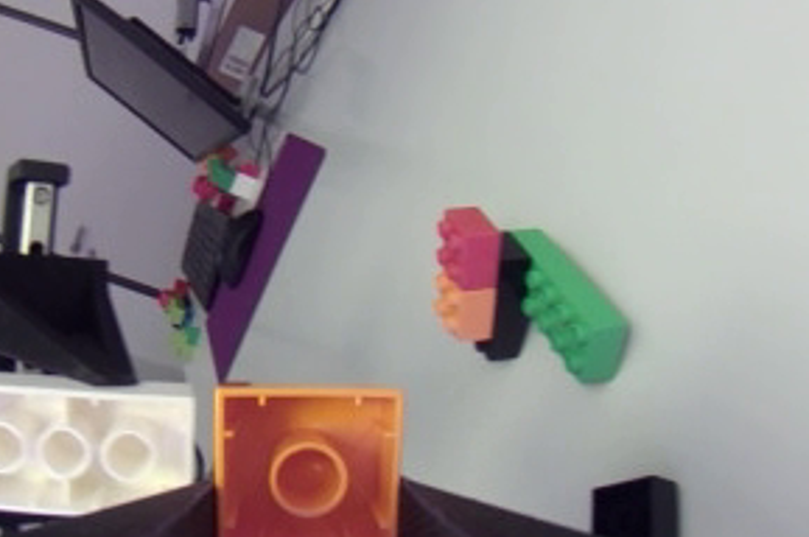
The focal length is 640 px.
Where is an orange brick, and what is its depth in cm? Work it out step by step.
Pixel: (306, 434)
Endpoints: (216, 478), (398, 478)
Span in the image = 398 - 216 = 182 px
Real span ≈ 3.0 cm
Distance from the camera = focal length · real span / span in the image = 640 · 3.0 / 182 = 10.5 cm
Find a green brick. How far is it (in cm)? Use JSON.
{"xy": [569, 309], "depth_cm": 27.1}
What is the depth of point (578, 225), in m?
0.325
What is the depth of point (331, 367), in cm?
56.0
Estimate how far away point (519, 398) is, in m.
0.330
